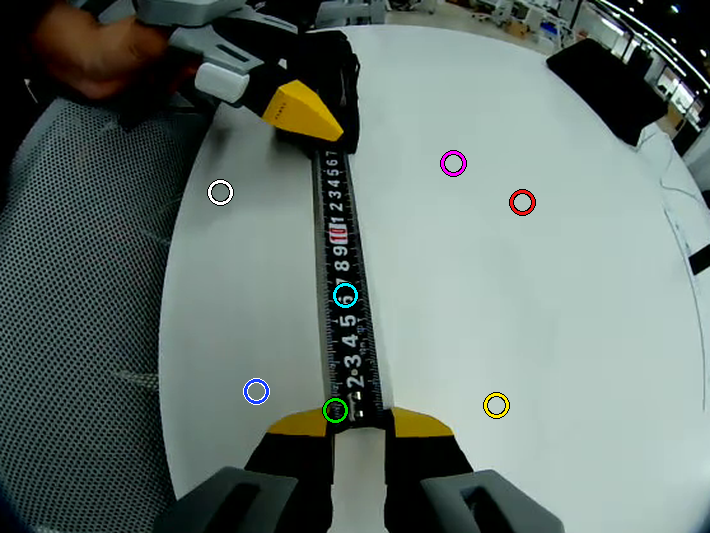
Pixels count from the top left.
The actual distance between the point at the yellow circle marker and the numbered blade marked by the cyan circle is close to 10.6 cm.
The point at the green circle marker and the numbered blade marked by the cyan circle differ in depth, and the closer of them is the point at the green circle marker.
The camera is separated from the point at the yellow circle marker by 12.2 cm.
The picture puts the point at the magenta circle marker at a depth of 18.6 cm.
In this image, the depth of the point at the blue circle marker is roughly 13.0 cm.
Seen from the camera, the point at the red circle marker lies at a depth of 17.1 cm.
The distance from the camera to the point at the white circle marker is 18.5 cm.
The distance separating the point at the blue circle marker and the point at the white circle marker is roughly 14.5 cm.
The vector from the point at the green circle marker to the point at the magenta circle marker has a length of 18.3 cm.
